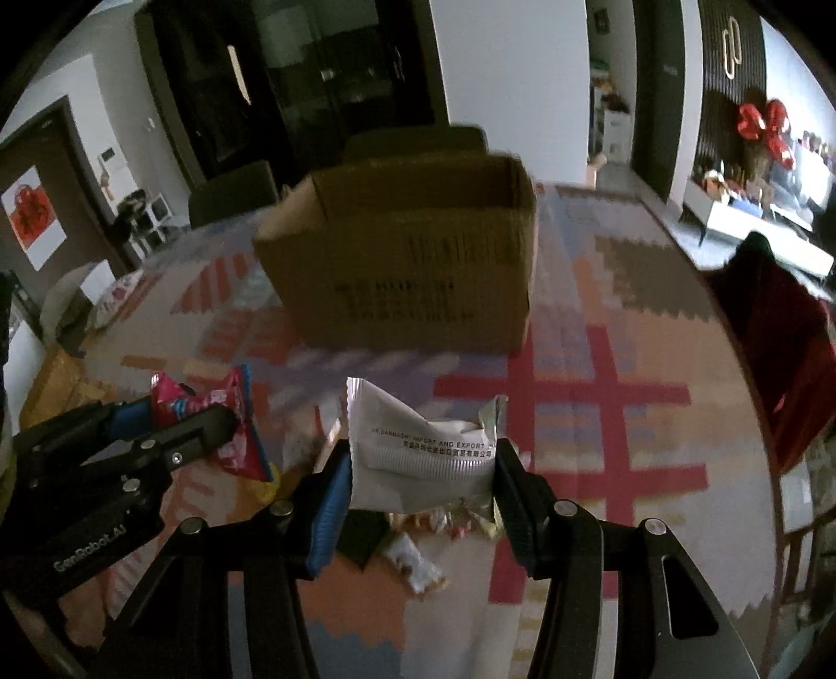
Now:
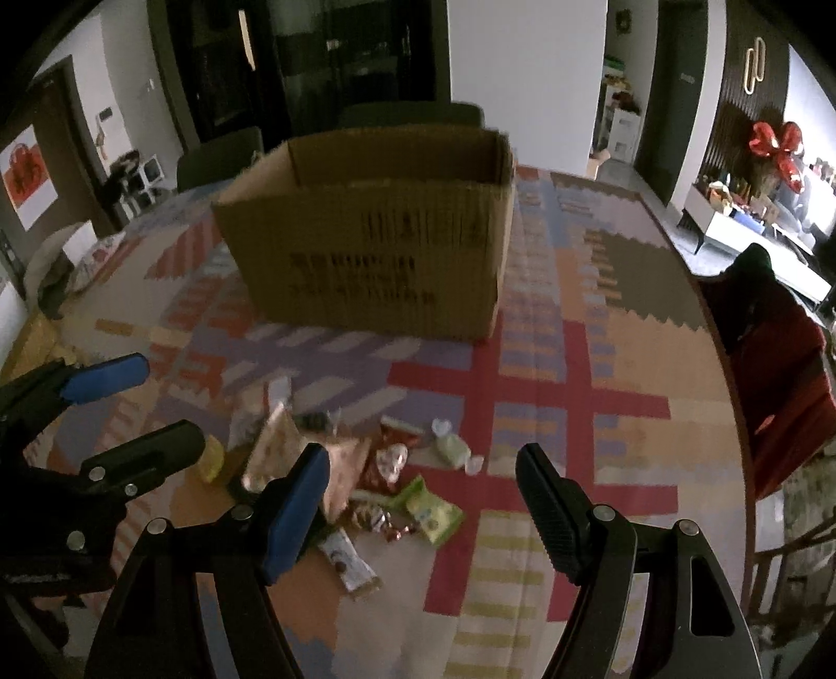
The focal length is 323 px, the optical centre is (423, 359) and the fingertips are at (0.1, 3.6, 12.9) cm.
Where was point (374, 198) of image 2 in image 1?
[414, 228]
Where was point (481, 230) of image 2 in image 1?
[513, 251]
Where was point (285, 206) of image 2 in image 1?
[324, 238]
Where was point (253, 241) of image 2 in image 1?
[292, 273]
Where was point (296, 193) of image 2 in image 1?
[334, 226]
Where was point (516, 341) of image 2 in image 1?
[546, 348]
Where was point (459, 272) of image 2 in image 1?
[495, 289]
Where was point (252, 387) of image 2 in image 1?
[301, 410]
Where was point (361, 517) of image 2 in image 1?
[423, 520]
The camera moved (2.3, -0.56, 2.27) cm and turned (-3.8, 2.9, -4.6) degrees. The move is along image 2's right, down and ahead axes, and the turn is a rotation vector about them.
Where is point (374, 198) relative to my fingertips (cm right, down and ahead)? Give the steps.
Same point in image 1: (414, 228)
Lens distortion: too large to triangulate
Estimated depth ≈ 18.0 cm
Right of the camera ≈ -3.0 cm
Down from the camera ≈ -9.9 cm
From the fingertips = (right, down, depth) − fingertips = (-3.0, -9.9, 18.0) − (0.1, 3.6, 12.9) = (-3.1, -13.5, 5.1) cm
Between the fingers? no
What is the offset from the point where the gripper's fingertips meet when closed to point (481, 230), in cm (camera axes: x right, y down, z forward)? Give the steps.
Same point in image 1: (513, 251)
Lens distortion: too large to triangulate
Estimated depth ≈ 18.7 cm
Right of the camera ≈ 3.6 cm
Down from the camera ≈ -8.1 cm
From the fingertips = (right, down, depth) − fingertips = (3.6, -8.1, 18.7) − (0.1, 3.6, 12.9) = (3.5, -11.7, 5.8) cm
Between the fingers? no
